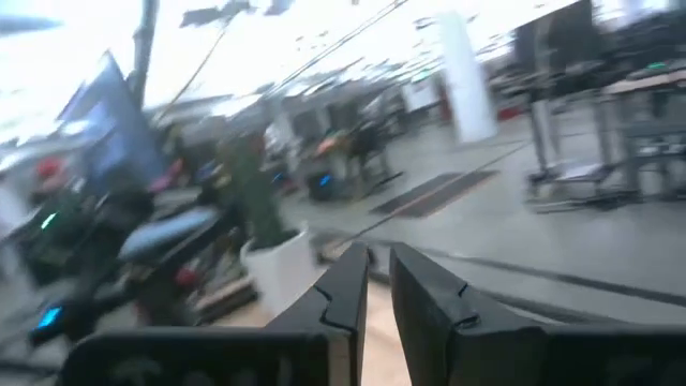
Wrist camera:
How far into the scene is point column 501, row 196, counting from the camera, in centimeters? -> 340.8 cm
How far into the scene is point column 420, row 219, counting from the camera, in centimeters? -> 356.7 cm
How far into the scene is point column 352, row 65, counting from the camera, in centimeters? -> 520.1 cm
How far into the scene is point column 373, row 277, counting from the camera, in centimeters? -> 69.8 cm
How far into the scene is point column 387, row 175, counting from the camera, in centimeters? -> 548.3 cm
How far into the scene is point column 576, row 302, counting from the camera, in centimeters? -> 169.3 cm
